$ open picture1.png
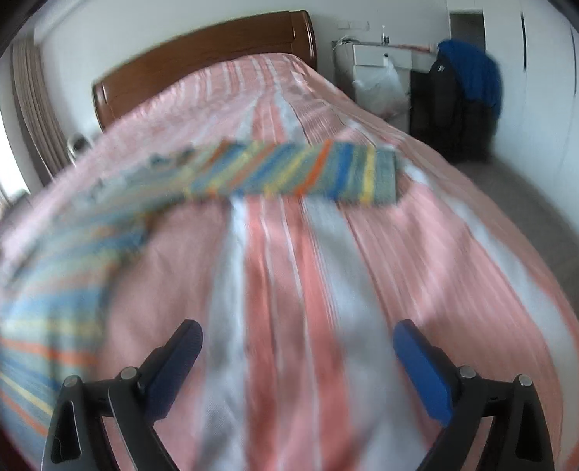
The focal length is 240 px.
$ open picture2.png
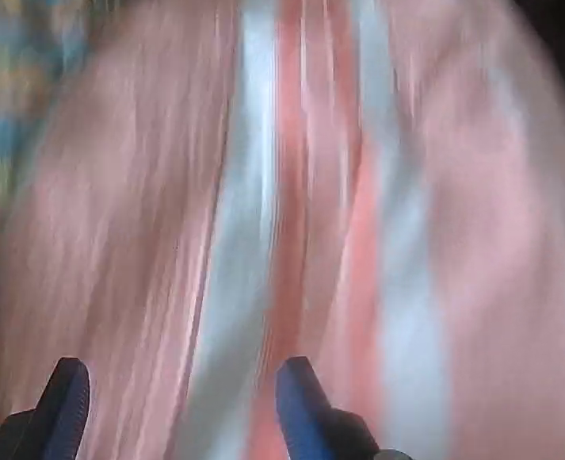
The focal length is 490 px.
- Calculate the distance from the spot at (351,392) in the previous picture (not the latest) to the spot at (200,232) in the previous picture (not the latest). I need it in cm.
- 17.8 cm.
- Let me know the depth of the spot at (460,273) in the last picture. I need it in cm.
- 23.6 cm.
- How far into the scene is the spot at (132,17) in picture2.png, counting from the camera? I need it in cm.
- 27.9 cm.
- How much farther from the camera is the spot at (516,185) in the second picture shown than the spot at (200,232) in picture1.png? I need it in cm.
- 5.9 cm.
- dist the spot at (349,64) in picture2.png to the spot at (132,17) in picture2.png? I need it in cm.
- 14.1 cm.
